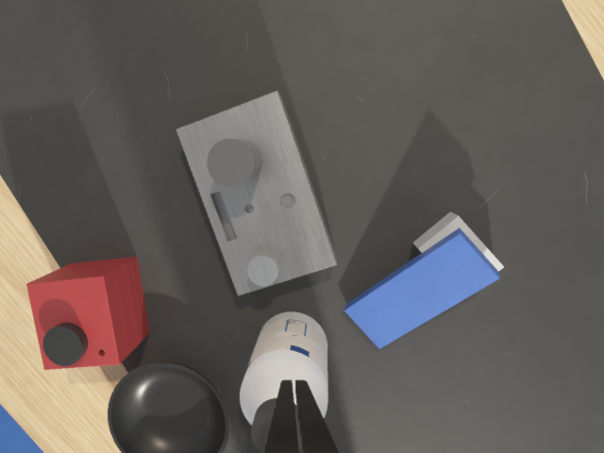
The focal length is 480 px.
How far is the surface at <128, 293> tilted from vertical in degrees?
0 deg

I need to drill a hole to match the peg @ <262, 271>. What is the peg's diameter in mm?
21 millimeters

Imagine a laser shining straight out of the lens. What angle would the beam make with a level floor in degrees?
80 deg

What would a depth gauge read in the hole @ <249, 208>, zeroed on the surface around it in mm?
5 millimeters

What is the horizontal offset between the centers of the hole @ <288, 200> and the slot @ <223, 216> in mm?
48 millimeters

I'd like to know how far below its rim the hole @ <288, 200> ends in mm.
4 millimeters

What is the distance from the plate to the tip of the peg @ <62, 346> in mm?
9 millimeters

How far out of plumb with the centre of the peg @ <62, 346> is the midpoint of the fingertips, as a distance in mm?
185 millimeters

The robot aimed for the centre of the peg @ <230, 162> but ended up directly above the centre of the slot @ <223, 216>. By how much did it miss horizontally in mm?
42 millimeters

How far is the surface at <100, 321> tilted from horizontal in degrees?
0 deg

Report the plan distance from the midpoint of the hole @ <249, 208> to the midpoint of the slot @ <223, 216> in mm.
20 millimeters

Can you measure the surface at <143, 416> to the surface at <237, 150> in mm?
254 millimeters

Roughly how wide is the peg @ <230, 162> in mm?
30 millimeters

